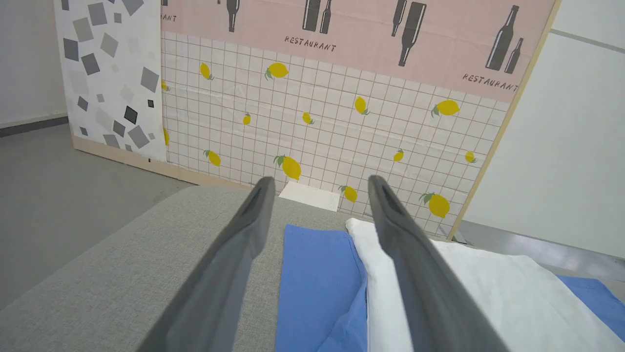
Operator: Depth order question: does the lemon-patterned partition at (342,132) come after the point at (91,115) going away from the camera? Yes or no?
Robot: no
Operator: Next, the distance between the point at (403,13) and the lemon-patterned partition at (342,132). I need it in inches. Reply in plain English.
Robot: Straight line: 16.5 in.
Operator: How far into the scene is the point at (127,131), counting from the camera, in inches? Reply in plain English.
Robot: Close to 42.7 in.
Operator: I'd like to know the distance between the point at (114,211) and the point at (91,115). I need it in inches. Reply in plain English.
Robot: Looks like 21.8 in.
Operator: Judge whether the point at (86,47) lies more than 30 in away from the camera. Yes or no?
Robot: yes
